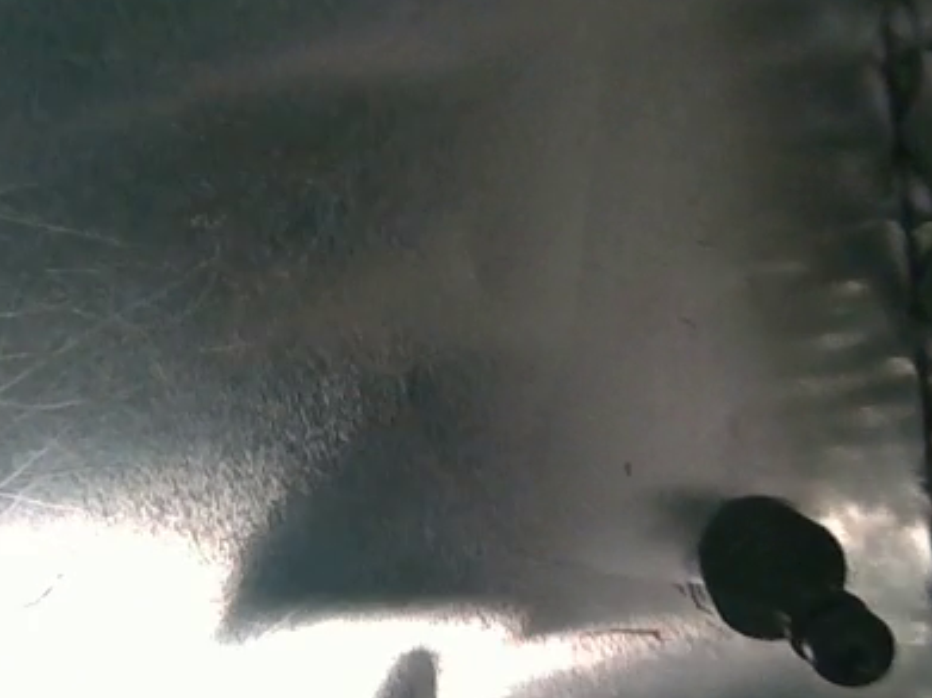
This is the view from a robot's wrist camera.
Q1. What's the distance to the black pawn near (775, 568) from the camera position?
1. 1.4 inches 2. 4.2 inches 3. 2.4 inches
A1. 2.

Q2. Set the gripper width for the black pawn near (775, 568): how wide is it?
A2. 0.6 inches

Q3. What's the end-to-end length of the black pawn near (775, 568)?
1. 1.0 inches 2. 1.8 inches 3. 0.5 inches
A3. 1.

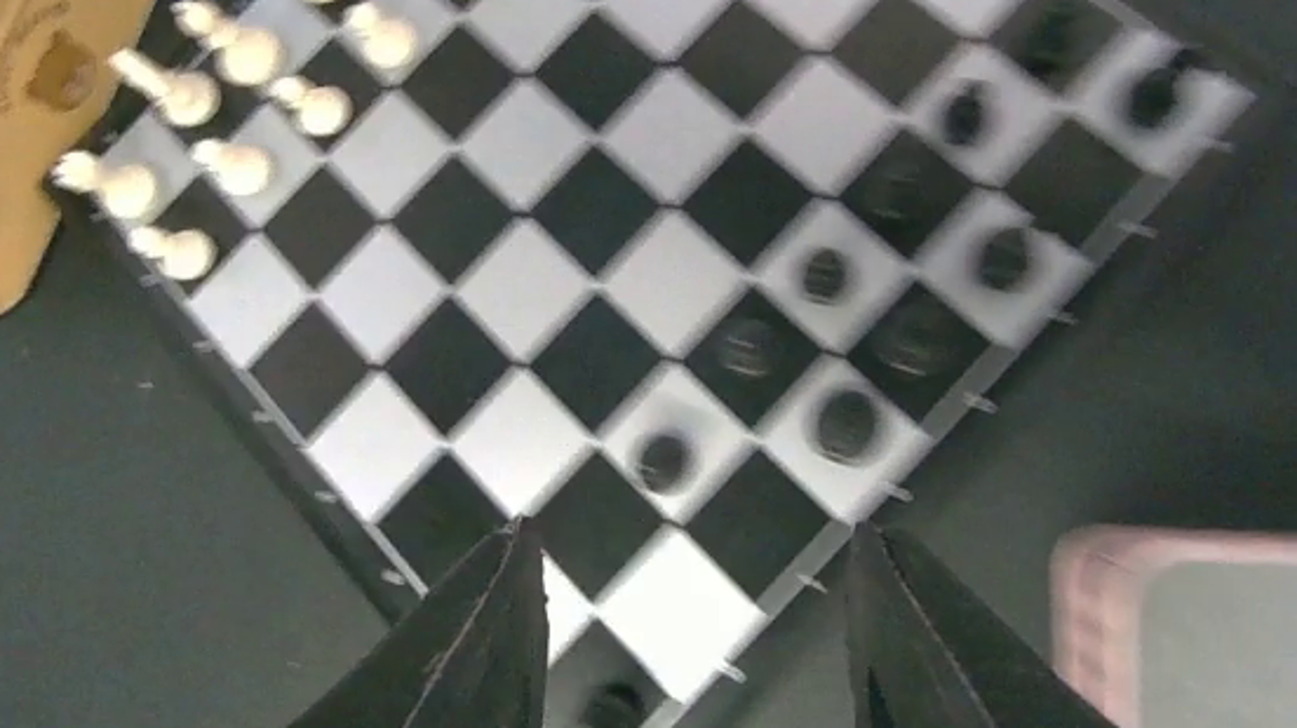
Q4. What's the distance to the black pawn near (847, 419) from the camera position?
1. 2.9 inches 2. 5.2 inches 3. 9.6 inches 4. 17.6 inches
A4. 3.

